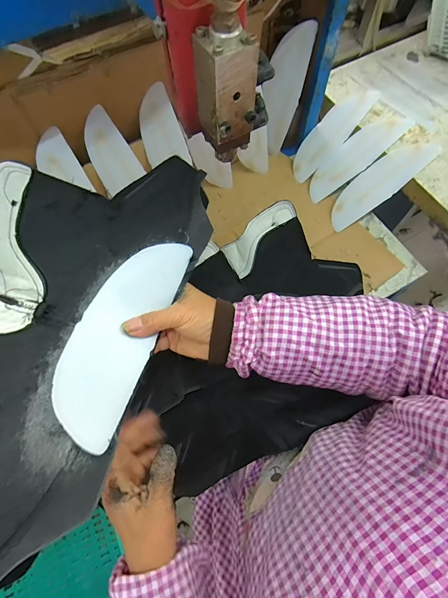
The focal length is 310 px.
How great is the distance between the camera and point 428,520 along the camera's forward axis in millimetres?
184

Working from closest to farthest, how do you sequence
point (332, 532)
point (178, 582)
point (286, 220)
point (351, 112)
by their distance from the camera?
1. point (332, 532)
2. point (178, 582)
3. point (286, 220)
4. point (351, 112)

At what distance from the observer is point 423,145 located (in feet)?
1.939

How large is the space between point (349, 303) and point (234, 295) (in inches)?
6.82

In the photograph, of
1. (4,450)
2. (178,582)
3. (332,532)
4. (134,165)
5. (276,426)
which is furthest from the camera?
(134,165)

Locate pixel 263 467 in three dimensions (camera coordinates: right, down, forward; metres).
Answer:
(0.054, 0.228, 0.415)

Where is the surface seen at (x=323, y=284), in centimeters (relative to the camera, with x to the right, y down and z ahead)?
(15.7, -2.3, 48.3)

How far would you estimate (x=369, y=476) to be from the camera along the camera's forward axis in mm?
243

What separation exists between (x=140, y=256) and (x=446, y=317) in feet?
1.033

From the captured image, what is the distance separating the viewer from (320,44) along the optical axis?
519mm

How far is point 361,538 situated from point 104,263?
12.06 inches

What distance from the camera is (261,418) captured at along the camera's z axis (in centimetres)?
41.4

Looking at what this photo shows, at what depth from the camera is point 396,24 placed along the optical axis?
698 millimetres

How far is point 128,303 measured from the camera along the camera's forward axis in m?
0.309

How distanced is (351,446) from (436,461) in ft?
0.292

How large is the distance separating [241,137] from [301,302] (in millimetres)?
169

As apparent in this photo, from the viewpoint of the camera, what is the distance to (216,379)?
0.415m

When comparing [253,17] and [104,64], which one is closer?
[104,64]

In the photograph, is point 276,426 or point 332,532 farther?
point 276,426

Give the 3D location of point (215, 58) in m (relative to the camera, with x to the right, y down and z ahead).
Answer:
(-0.005, -0.157, 0.200)

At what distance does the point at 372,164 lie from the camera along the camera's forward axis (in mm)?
598

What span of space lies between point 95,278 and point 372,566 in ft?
1.011

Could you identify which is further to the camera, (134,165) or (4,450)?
(134,165)
